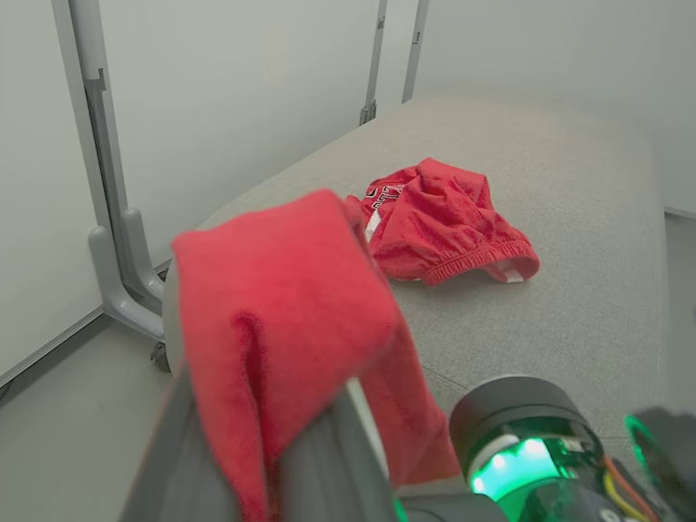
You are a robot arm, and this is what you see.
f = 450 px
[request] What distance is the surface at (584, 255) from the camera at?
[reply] approx. 56.4 centimeters
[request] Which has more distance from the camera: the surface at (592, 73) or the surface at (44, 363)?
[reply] the surface at (592, 73)
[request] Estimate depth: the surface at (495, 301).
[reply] approx. 48.0 centimeters
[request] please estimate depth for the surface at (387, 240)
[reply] approx. 46.5 centimeters
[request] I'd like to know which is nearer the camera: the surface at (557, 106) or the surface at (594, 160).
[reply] the surface at (594, 160)
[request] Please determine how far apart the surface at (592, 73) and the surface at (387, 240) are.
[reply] approx. 111.2 centimeters
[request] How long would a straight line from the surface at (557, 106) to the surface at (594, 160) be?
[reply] approx. 36.9 centimeters
